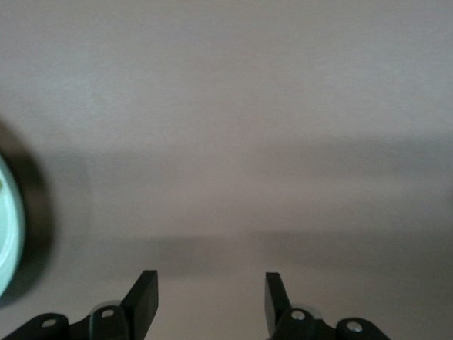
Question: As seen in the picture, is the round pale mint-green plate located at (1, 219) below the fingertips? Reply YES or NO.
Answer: NO

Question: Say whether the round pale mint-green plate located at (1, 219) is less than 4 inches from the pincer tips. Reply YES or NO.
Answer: NO

